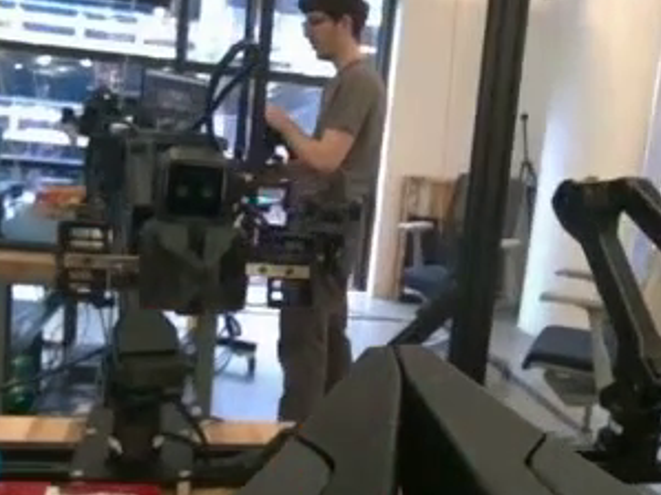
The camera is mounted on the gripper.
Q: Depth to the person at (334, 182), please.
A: Somewhere near 2.21 m.
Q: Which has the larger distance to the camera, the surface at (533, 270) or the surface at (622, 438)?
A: I think the surface at (533, 270).
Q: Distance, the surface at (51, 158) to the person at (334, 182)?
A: About 2.85 m.
